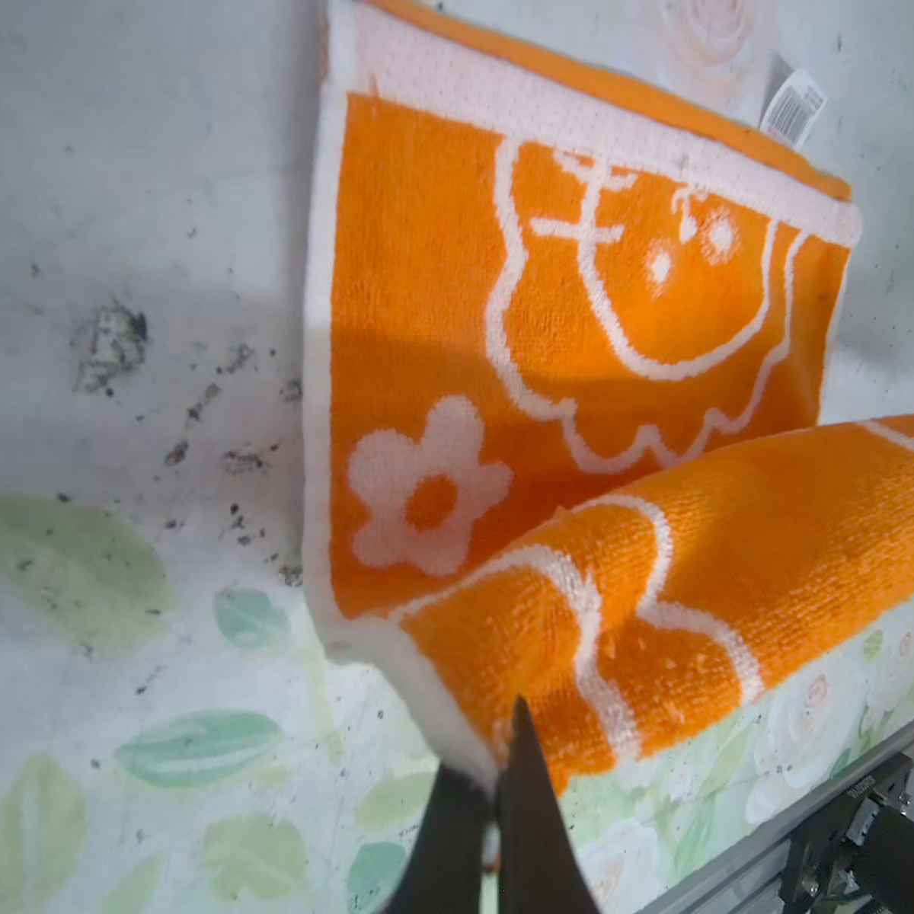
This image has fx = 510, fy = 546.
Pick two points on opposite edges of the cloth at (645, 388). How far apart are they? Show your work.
Actual size ≈ 18.5 cm
Opposite edges: (620, 760), (665, 94)
Size in pixels = √((665 − 620)² + (760 − 94)²) = 668 px
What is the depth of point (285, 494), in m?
0.131
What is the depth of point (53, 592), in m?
0.109
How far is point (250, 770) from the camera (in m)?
0.139
